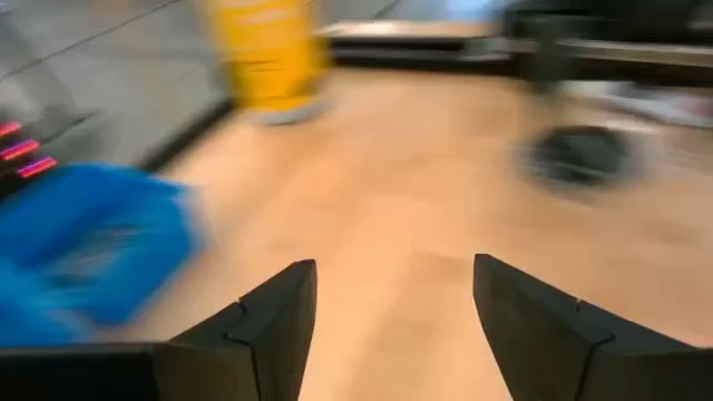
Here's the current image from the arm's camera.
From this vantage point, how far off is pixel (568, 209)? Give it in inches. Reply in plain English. Along the camera's viewing axis, pixel (568, 209) is 10.9in out.
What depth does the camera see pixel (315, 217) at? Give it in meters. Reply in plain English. From where the picture was taken, pixel (315, 217) is about 0.316m away.
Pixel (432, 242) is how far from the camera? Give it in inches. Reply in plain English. From where the picture was taken, pixel (432, 242) is about 10.9in away.
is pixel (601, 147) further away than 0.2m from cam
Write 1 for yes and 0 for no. 1
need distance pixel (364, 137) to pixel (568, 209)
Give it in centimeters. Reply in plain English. The real-world distance between pixel (364, 137) and pixel (568, 209) is approximately 20.8cm.
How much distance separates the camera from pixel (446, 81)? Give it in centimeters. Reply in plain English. In camera coordinates, pixel (446, 81) has a depth of 44.9cm.
